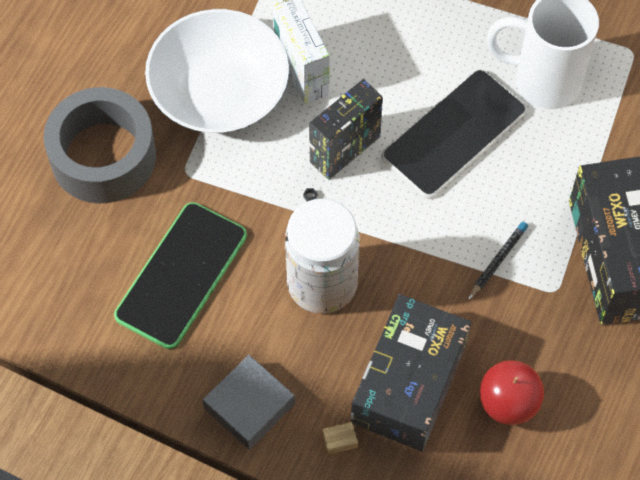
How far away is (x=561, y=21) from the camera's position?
5.461 feet

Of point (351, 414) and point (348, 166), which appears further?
point (348, 166)

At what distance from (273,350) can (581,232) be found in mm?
324

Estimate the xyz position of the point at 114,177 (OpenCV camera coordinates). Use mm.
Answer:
(-201, -61, 1609)

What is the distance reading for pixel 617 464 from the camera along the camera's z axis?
1533 millimetres

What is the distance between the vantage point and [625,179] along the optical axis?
5.160 feet

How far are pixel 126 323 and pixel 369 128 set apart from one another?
309 millimetres

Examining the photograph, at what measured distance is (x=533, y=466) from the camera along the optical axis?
1533 millimetres

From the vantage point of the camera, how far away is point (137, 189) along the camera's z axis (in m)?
1.655

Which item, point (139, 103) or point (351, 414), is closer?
point (351, 414)

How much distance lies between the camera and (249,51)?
67.40 inches

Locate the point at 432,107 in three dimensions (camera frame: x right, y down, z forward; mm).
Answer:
(116, -136, 1689)

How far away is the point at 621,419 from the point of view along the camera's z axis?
1.552 meters

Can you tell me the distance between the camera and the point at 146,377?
1571mm

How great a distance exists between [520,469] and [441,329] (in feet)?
0.492

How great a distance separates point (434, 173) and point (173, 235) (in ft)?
0.883

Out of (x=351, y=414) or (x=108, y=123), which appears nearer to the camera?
(x=351, y=414)
